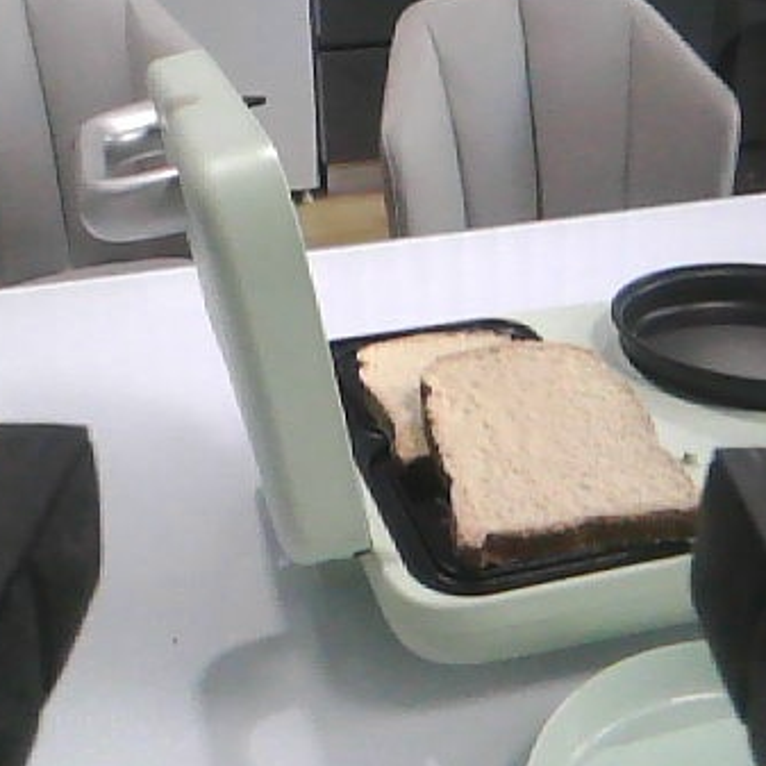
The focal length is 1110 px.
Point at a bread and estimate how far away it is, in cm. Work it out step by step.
Pixel: (555, 467)
Edges: (438, 466), (654, 431)
Span in the image = sqrt((654 - 438)^2 + (466 - 431)^2) = 219 px
Actual span ≈ 9.9 cm
Distance = focal length * actual span / span in the image = 1110 * 9.9 / 219 = 50.2 cm
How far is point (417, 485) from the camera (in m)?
0.512
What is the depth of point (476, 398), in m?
0.522
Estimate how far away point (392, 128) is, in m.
1.375
